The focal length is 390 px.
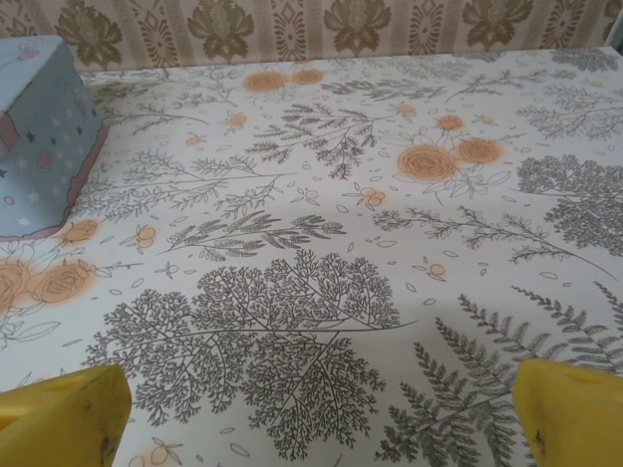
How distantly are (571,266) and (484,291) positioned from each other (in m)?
0.053

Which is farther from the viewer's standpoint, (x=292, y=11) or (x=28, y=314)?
(x=292, y=11)

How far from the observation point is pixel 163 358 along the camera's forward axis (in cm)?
18.8

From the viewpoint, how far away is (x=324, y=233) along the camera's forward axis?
236 millimetres

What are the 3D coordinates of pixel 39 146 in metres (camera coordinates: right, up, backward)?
(-0.165, 0.053, -0.236)

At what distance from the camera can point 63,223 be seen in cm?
25.3

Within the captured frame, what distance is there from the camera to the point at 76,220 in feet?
0.840

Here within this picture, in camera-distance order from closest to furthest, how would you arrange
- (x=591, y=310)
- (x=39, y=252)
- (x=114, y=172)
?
1. (x=591, y=310)
2. (x=39, y=252)
3. (x=114, y=172)

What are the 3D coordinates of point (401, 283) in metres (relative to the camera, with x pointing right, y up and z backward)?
(0.048, -0.027, -0.209)

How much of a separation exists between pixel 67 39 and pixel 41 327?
1.163ft

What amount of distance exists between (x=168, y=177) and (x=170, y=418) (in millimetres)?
169

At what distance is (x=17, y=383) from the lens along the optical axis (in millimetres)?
184

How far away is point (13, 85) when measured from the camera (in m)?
0.227

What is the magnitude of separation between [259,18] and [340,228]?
281mm

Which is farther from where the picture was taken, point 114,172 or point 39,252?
point 114,172

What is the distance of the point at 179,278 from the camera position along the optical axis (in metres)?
0.219

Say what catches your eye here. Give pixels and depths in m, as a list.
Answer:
- blue tin [39,134]: 0.236 m
- floral mat [325,245]: 0.229 m
- patterned wall [295,25]: 0.403 m

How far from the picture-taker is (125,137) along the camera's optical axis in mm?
318
